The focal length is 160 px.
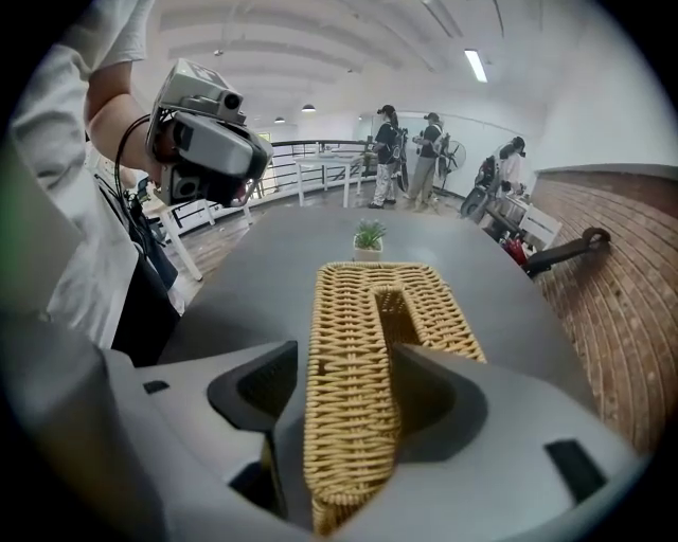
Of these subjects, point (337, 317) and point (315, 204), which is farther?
point (315, 204)

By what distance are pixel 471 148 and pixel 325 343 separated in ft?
17.904

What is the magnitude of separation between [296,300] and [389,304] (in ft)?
0.518

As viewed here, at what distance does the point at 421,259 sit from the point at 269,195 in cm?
316.8

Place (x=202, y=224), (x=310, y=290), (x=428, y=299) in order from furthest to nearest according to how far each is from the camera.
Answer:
1. (x=202, y=224)
2. (x=310, y=290)
3. (x=428, y=299)

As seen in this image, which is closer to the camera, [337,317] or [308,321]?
[337,317]

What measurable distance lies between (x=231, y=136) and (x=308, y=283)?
0.232 meters

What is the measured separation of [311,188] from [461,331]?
3630mm

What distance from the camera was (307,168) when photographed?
3064 mm

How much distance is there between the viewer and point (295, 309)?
23.5 cm

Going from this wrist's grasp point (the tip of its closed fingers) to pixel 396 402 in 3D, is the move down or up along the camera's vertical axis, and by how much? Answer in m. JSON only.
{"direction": "down", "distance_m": 0.043}

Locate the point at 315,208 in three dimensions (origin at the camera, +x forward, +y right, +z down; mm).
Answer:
(545, -97, -209)

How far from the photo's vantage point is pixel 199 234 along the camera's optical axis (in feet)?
6.219

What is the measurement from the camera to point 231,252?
34.0cm

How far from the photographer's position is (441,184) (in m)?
4.021

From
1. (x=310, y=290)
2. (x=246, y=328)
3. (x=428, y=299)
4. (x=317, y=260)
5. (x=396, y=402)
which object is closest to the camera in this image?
(x=396, y=402)

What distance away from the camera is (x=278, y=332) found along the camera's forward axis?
0.205 metres

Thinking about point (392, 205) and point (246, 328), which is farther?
point (392, 205)

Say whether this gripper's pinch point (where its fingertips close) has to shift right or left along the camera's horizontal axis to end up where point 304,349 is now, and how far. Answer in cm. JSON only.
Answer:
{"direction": "left", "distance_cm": 4.2}

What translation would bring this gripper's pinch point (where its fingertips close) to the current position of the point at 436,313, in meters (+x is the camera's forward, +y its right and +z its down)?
(0.015, 0.088, -0.013)

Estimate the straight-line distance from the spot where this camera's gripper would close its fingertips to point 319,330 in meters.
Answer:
0.012

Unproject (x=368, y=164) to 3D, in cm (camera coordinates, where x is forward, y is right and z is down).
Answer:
(388.6, 70.2, -278.3)

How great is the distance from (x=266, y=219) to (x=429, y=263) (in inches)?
18.90

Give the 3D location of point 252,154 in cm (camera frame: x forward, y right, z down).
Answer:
(8.6, -6.1, -7.6)

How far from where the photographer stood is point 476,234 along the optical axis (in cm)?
45.5

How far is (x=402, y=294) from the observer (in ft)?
0.458

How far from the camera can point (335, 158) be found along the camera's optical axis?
6.658ft
